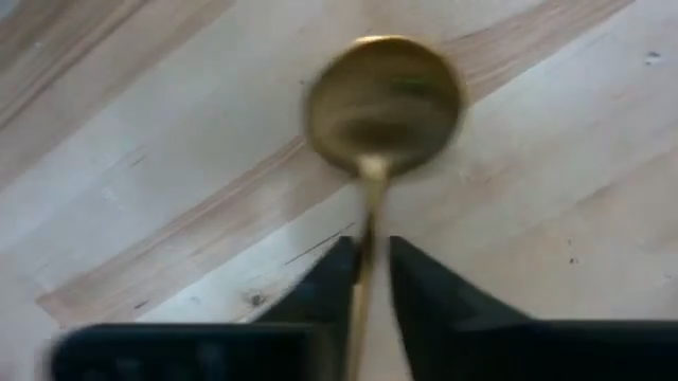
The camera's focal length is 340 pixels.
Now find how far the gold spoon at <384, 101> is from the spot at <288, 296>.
about 5.0 cm

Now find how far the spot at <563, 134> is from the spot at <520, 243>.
about 3.3 cm

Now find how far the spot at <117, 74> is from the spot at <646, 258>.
about 15.7 cm

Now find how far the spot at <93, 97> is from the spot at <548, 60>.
about 11.5 cm

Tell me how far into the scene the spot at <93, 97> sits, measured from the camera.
about 8.7 cm

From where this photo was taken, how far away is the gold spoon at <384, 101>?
about 8.2 cm

